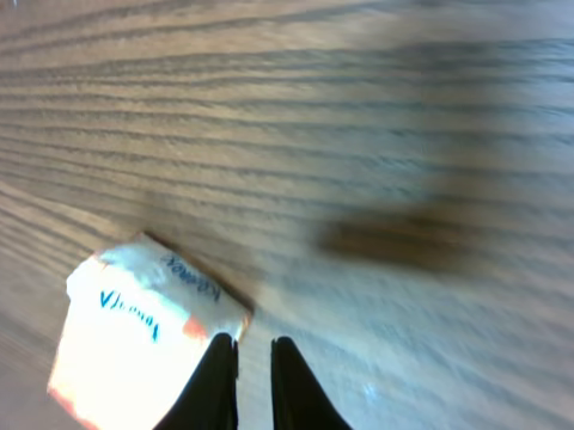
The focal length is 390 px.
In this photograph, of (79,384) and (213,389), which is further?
(79,384)

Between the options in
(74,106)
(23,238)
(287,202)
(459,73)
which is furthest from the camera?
(23,238)

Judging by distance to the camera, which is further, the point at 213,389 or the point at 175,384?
the point at 175,384

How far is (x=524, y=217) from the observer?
99mm

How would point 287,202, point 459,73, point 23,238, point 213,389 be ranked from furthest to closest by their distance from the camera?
point 23,238, point 287,202, point 459,73, point 213,389

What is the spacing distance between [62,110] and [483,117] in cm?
14.7

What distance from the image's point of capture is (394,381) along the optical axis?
12.2 centimetres

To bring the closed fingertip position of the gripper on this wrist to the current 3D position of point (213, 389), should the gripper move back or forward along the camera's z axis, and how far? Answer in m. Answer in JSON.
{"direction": "back", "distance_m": 0.028}

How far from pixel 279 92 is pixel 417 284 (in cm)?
6.9

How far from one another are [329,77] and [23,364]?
21.3 centimetres

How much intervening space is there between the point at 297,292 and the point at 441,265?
0.146 feet

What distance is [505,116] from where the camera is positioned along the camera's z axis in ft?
0.315

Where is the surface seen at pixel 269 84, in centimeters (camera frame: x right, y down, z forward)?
(-0.5, -3.9, 11.5)

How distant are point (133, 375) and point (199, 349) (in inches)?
1.00

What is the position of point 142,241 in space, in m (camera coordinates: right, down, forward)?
(-0.053, 0.010, 0.139)

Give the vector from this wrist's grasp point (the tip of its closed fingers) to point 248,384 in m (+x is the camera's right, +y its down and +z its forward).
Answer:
(-0.009, 0.028, 0.048)

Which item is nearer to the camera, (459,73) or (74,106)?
(459,73)

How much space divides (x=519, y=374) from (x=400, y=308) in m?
0.034

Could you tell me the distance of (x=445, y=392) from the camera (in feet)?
0.382

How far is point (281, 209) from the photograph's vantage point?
123 millimetres

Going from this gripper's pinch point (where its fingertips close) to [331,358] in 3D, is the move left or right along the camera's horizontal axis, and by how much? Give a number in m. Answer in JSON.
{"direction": "right", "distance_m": 0.020}

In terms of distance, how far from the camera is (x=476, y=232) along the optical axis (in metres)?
0.104

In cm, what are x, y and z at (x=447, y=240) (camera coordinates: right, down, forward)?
(4.3, 0.7, 10.7)

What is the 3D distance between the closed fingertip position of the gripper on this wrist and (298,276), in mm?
35

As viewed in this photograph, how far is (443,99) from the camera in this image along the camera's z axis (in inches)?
3.93

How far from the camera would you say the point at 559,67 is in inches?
3.55

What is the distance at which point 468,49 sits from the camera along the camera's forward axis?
0.096 m
